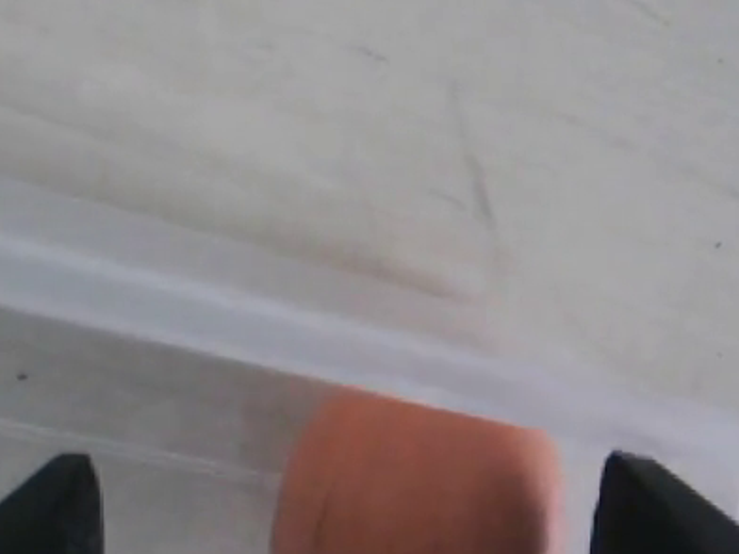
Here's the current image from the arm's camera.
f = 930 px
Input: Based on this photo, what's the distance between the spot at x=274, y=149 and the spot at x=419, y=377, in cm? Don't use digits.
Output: Five centimetres
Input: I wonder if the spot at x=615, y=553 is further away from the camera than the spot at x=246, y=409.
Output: No
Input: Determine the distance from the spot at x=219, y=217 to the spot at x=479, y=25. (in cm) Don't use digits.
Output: Five centimetres
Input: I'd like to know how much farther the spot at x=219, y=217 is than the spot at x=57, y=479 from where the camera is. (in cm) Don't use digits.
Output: Five centimetres
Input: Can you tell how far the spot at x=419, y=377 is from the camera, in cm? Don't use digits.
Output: Seventeen centimetres
